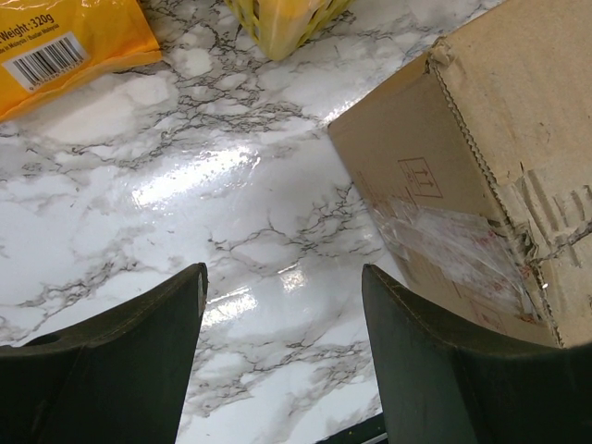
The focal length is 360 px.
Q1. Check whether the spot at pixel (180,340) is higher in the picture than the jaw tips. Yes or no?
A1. No.

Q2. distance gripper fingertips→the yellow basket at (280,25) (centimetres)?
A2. The distance from the fingertips to the yellow basket at (280,25) is 13.7 cm.

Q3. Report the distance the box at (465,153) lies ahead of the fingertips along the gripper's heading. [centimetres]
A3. Along the gripper's pointing direction, the box at (465,153) lies ahead of the fingertips by 2.7 cm.

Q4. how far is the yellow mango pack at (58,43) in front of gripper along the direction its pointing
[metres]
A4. The forward offset of the yellow mango pack at (58,43) from the gripper's fingertips along the gripper's pointing direction is 0.153 m.

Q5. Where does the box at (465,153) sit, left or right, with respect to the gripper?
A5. To reach the box at (465,153), the hand has to go right.

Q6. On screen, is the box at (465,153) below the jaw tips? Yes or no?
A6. No.

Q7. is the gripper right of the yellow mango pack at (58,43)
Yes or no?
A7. Yes.

